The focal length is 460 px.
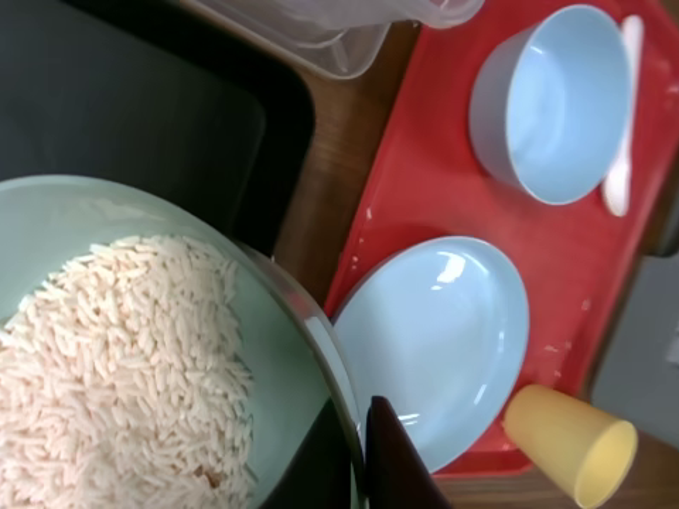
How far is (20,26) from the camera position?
0.19m

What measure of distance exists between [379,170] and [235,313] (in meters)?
0.18

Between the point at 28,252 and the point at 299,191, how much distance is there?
164 millimetres

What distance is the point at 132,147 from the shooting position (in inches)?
8.46

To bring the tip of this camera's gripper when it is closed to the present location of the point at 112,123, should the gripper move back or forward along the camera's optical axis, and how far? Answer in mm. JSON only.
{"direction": "forward", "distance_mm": 114}

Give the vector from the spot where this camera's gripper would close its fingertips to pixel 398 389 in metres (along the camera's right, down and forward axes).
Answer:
(0.039, 0.063, 0.233)

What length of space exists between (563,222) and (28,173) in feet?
1.19

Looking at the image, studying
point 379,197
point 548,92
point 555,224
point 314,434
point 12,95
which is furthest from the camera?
point 555,224

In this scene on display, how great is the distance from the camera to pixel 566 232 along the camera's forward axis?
377 mm

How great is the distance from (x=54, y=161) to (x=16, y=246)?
0.11m

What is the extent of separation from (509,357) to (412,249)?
0.14m

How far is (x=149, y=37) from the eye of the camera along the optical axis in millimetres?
205

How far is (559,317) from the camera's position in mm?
402

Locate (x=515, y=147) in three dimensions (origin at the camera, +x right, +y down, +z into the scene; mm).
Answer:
(126, -76, 321)

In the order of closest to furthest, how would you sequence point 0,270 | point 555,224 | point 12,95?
point 0,270
point 12,95
point 555,224

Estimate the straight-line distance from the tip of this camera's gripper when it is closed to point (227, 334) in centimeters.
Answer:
4.0

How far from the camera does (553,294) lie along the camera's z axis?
0.39m

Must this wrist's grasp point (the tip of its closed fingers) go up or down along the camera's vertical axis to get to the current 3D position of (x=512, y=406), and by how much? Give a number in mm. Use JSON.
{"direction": "down", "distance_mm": 98}

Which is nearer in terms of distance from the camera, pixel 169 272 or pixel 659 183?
pixel 169 272

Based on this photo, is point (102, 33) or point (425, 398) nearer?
point (102, 33)

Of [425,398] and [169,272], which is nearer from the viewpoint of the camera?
[169,272]

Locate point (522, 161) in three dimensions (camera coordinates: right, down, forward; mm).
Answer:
(132, -67, 324)

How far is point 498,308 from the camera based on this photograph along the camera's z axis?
35.0cm

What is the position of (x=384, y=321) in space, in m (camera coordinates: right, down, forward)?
(0.030, 0.045, 0.306)

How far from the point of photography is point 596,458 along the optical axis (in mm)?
346

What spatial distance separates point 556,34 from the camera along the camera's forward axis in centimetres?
29.0

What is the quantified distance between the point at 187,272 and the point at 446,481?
1.155 ft
